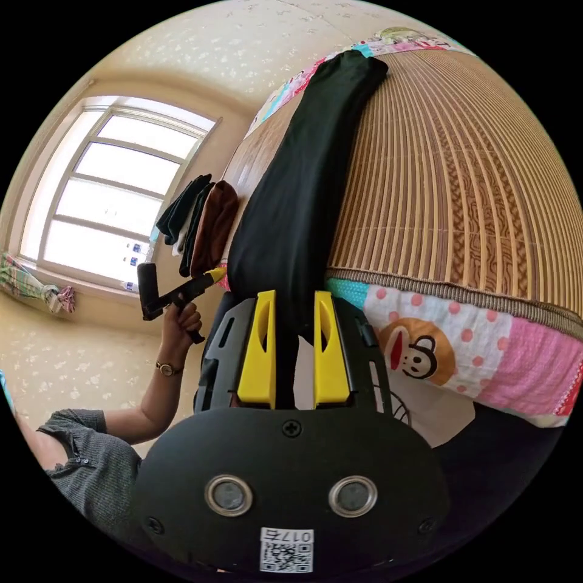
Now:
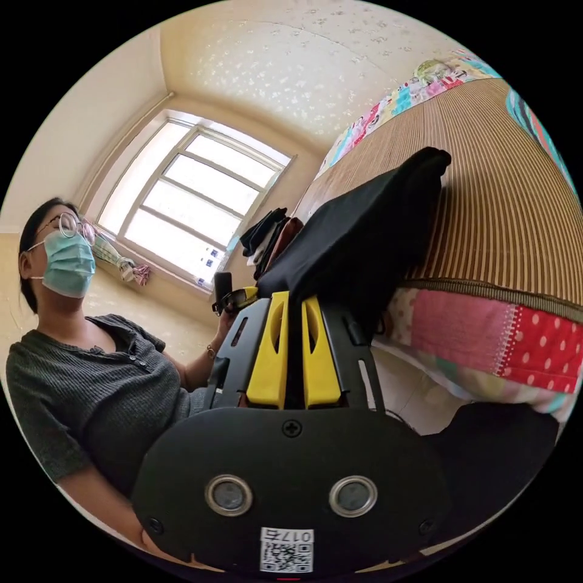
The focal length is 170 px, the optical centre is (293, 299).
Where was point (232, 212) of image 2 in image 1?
[153, 195]
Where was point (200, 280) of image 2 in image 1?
[129, 284]
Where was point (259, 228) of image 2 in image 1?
[178, 204]
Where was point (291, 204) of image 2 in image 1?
[216, 170]
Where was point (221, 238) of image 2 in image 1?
[143, 228]
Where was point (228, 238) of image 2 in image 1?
[150, 226]
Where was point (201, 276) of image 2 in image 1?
[129, 278]
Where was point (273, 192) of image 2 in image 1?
[195, 162]
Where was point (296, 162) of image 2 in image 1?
[221, 125]
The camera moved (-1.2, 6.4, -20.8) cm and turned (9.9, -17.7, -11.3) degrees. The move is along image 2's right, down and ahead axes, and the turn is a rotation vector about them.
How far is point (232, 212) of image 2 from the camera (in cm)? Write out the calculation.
In image 1: (153, 195)
Lens distortion: too large to triangulate
Depth ≈ 188.6 cm
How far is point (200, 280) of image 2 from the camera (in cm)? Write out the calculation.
In image 1: (129, 284)
Lens distortion: too large to triangulate
Depth ≈ 186.1 cm
